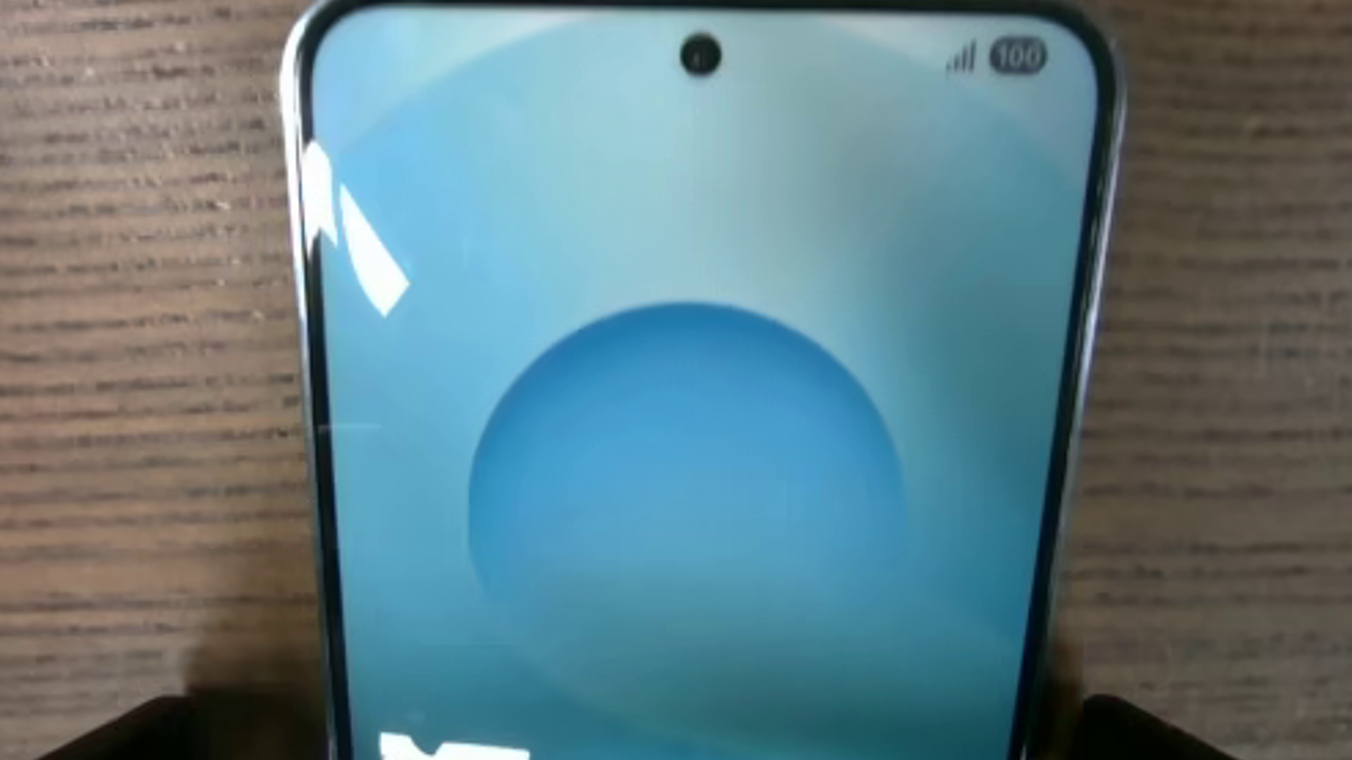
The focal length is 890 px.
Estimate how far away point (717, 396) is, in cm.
8.4
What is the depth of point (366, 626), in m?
0.091
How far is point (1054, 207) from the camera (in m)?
0.082
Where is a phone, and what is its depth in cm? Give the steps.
Pixel: (703, 218)
Edges: (311, 449), (1070, 449)
Span in the image = 1070 − 311 = 759 px
True span ≈ 7.5 cm
Distance from the camera = focal length × true span ÷ span in the image = 890 × 7.5 ÷ 759 = 8.8 cm
